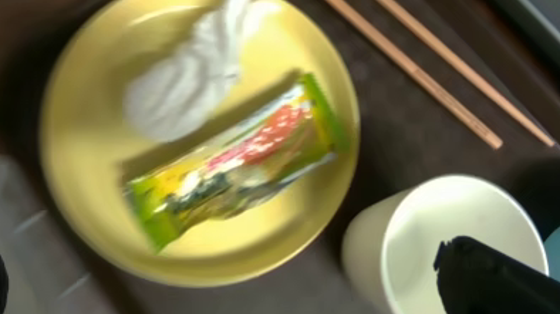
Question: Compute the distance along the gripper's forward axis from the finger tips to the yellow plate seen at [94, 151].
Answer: 16.6 centimetres

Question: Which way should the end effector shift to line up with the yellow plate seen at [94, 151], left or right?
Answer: left

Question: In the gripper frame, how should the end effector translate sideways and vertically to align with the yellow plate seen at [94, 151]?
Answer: 7.3 centimetres to the left / 7.6 centimetres down

